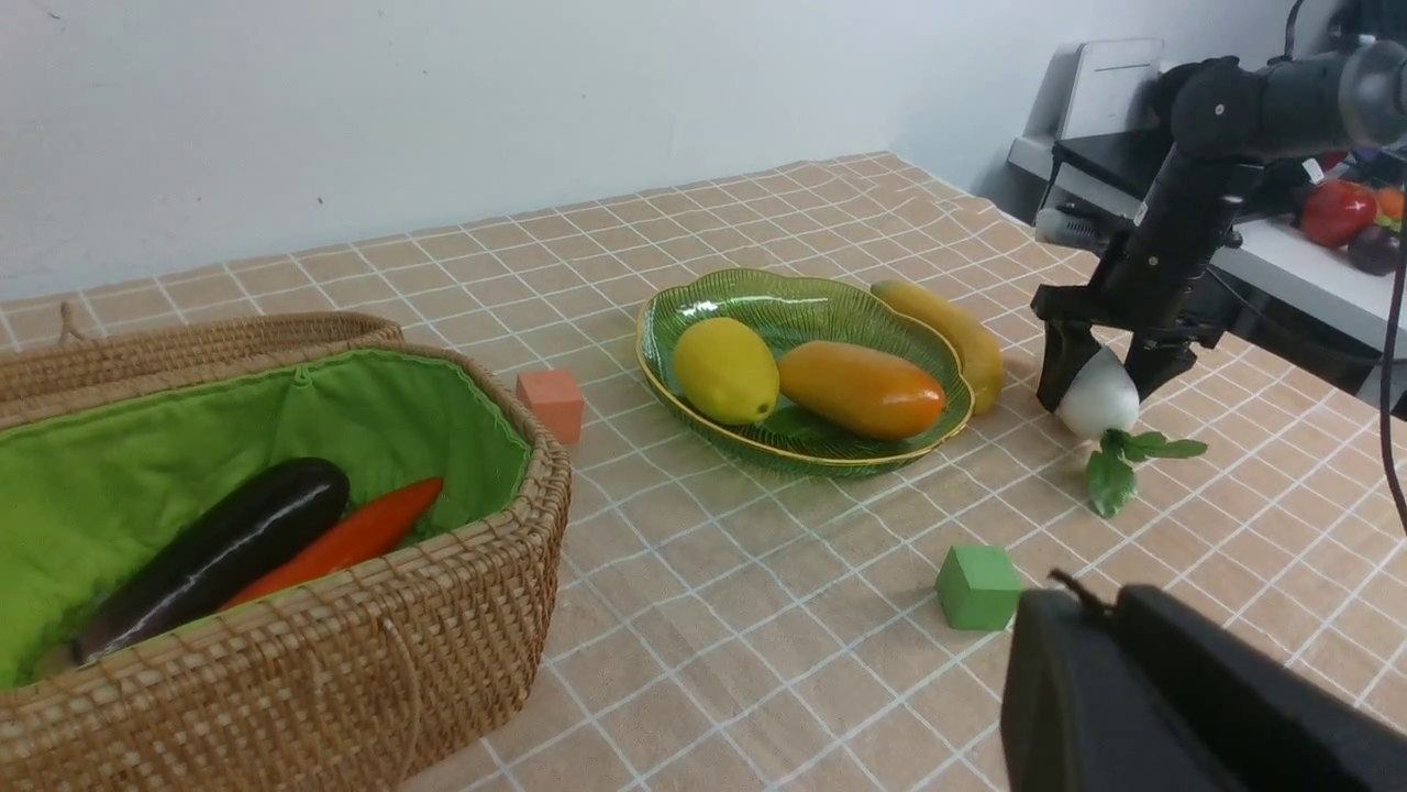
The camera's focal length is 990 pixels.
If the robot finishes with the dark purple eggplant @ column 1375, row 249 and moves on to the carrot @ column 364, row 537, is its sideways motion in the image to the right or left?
left
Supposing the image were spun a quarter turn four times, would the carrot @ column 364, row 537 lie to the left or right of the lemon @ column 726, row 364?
left
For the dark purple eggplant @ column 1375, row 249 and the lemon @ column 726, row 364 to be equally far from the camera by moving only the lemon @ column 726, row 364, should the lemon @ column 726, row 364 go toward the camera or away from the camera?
away from the camera
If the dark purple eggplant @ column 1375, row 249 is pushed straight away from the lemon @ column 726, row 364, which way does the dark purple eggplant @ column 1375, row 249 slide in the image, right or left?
right
